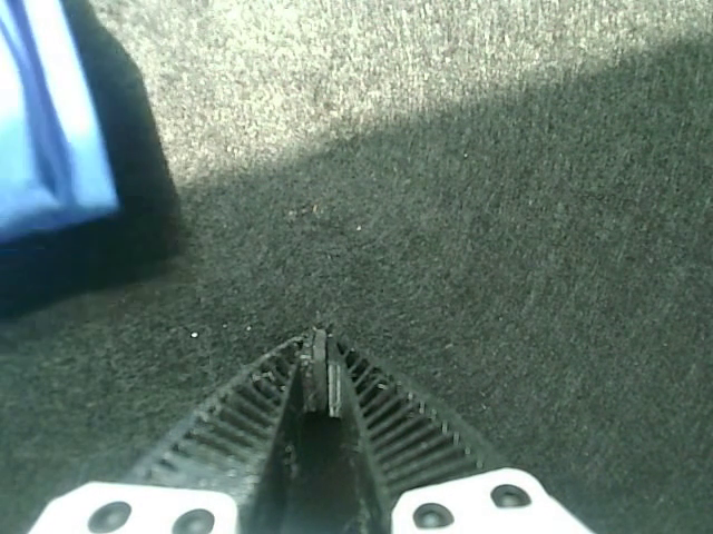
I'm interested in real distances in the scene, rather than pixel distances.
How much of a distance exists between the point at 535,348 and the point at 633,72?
0.081 meters

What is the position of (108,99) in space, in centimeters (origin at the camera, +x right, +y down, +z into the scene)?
(-6.2, -4.1, 12.9)

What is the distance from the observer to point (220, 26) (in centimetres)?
13.2

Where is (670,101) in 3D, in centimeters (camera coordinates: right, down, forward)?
(8.9, -4.4, 14.1)

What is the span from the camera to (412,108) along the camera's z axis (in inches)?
5.38

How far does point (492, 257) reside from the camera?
140mm

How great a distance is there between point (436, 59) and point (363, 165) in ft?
0.113

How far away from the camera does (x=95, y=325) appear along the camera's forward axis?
13.4 cm

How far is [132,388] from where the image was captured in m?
0.136

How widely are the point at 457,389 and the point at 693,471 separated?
7.6 cm

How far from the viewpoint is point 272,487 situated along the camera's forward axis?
9.1 cm

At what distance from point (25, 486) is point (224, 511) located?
9.6 cm

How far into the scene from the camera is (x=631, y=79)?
0.140 meters

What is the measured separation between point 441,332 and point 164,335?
0.075m

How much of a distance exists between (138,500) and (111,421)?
0.070 metres

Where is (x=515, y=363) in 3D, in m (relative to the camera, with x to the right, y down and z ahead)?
(0.046, 0.029, 0.143)

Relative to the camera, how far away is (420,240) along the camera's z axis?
139 mm

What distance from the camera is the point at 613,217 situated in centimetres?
14.2
